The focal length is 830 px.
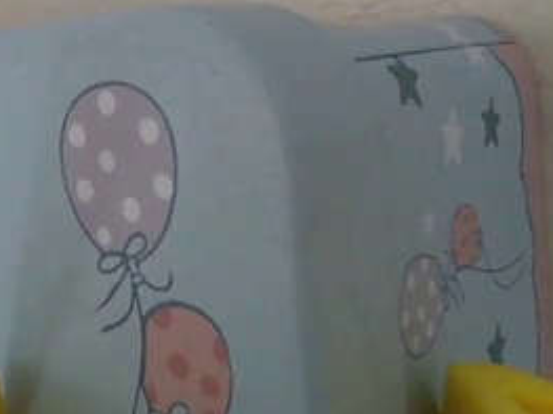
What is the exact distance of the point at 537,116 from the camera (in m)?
0.130

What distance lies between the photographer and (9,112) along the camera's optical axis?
0.293ft

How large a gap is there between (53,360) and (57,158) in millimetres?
22

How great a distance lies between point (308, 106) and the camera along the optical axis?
73 mm

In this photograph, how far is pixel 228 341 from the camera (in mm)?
77

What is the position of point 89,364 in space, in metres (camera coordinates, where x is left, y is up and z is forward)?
(0.020, -0.016, 0.088)

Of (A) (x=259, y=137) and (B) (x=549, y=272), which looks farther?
(B) (x=549, y=272)

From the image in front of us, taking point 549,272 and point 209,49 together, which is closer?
point 209,49

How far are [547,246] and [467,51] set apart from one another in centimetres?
3.8

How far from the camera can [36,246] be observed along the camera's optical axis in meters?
0.090

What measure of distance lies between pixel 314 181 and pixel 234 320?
0.048 ft

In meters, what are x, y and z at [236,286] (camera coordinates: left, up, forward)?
(0.004, -0.007, 0.075)

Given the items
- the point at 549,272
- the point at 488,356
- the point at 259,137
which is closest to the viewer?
the point at 259,137

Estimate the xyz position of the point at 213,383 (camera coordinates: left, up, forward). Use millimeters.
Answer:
(6, -16, 78)

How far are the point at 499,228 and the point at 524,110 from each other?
0.021 m

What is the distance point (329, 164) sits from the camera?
0.075 metres

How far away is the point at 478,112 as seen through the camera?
0.362ft

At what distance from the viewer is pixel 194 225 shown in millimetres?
77

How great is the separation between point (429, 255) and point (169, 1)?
0.093m

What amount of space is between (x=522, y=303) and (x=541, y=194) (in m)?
0.018

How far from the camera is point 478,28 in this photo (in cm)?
12.5

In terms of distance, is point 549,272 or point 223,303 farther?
point 549,272

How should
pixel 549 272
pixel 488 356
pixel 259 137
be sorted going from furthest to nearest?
pixel 549 272 > pixel 488 356 > pixel 259 137
